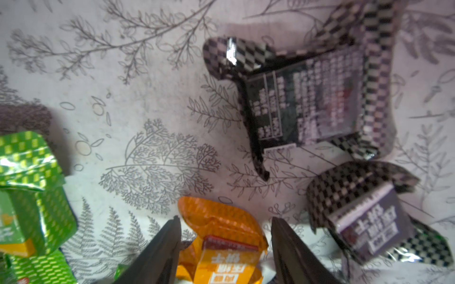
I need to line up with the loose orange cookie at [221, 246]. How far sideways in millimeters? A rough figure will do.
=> 2 millimeters left
